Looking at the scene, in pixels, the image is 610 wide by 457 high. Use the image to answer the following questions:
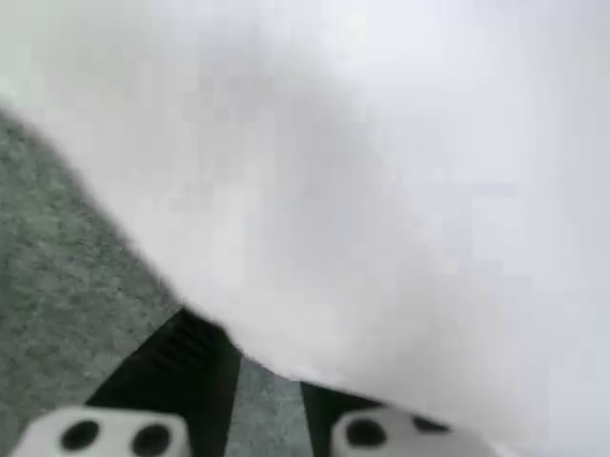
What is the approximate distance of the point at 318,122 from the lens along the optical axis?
0.317 ft

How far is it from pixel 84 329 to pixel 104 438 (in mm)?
72

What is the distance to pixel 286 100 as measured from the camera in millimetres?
95

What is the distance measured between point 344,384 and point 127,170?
0.071 m

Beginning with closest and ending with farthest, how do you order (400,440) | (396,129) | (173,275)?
1. (400,440)
2. (396,129)
3. (173,275)

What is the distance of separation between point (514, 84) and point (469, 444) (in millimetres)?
69

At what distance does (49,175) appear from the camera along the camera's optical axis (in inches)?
4.14

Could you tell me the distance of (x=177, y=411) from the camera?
8.0cm

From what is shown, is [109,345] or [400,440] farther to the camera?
[109,345]

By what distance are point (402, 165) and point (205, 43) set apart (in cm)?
5.0

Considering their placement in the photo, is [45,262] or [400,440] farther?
[45,262]

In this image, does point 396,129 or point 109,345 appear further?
point 109,345

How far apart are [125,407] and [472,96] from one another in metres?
0.091

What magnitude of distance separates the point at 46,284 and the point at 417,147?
10.8 cm

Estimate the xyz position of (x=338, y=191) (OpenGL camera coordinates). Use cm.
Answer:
(0.9, 0.7, -10.3)

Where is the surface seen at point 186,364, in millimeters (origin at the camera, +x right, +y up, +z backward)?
(-24, -30, -93)

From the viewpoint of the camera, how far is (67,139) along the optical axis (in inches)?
3.98

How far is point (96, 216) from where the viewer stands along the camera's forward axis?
11.1cm

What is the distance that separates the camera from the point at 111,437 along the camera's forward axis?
7.1cm

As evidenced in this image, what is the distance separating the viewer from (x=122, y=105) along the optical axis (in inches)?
3.80

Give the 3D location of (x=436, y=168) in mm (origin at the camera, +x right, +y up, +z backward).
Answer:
(31, 12, -98)

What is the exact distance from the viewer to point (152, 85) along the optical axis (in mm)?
94

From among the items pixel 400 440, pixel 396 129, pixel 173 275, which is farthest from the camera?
pixel 173 275
